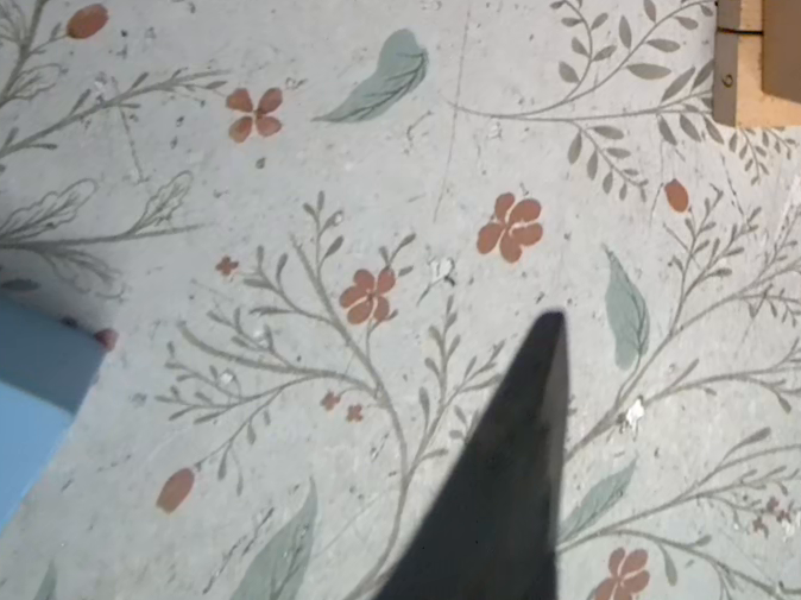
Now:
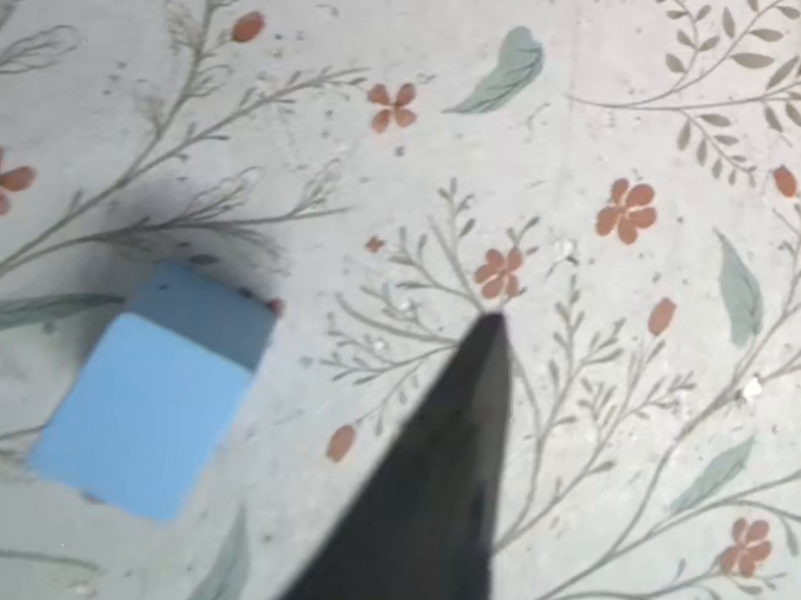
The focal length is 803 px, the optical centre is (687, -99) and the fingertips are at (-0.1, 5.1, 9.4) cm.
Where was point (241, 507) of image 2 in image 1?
[50, 571]
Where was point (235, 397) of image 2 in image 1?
[50, 442]
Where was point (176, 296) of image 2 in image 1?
out of view
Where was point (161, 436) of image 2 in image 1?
out of view
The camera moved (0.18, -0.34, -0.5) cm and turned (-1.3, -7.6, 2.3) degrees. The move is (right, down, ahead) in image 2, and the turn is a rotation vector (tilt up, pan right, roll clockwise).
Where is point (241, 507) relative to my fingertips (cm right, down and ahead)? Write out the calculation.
In image 1: (50, 571)
Lens distortion: small
Corrected for the turn = (50, 571) rotated by (1.3, 7.6, -2.3) degrees = (240, 506)
Parallax in x = 240 - 241 = -1 px, too small to triangulate
Depth: about 18.8 cm
Right of the camera: about -10.5 cm
Down from the camera: about 13.3 cm
Offset = (right, down, depth) - fingertips = (-10.5, 13.3, 18.8) - (-0.1, 5.1, 9.4) = (-10.4, 8.2, 9.4) cm
Would closing now pinch that exact spot? no
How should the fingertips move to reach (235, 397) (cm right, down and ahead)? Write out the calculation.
In image 1: (50, 442)
Lens distortion: small
Corrected for the turn = (50, 442) rotated by (1.3, 7.6, -2.3) degrees = (234, 392)
Parallax in y = 392 - 397 = -5 px, too small to triangulate
Depth: about 16.3 cm
Right of the camera: about -9.2 cm
Down from the camera: about 9.4 cm
Offset = (right, down, depth) - fingertips = (-9.2, 9.4, 16.3) - (-0.1, 5.1, 9.4) = (-9.1, 4.3, 6.9) cm
Would closing now pinch that exact spot? no
